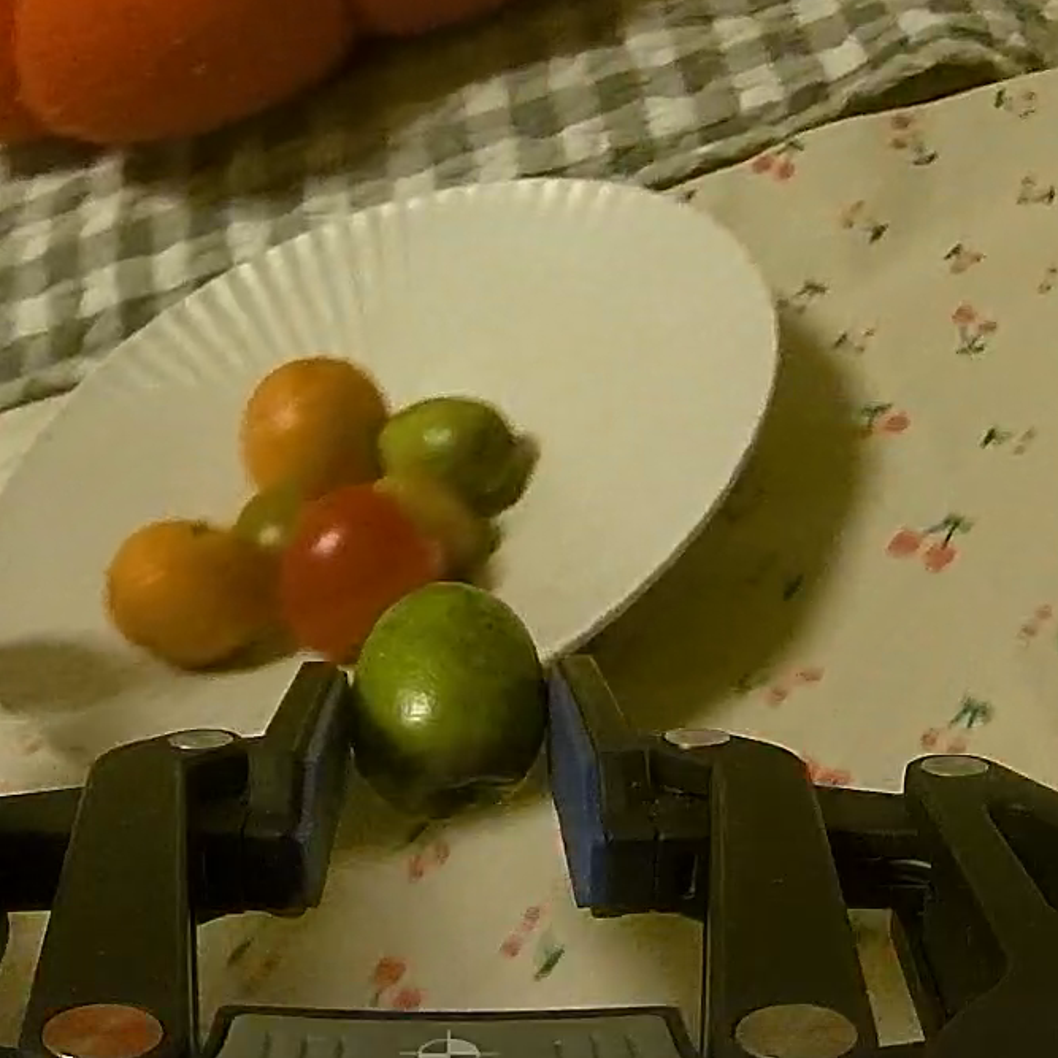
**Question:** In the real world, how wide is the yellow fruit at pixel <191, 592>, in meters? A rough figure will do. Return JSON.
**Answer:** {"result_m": 0.04}

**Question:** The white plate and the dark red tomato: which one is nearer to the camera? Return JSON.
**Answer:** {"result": "dark red tomato"}

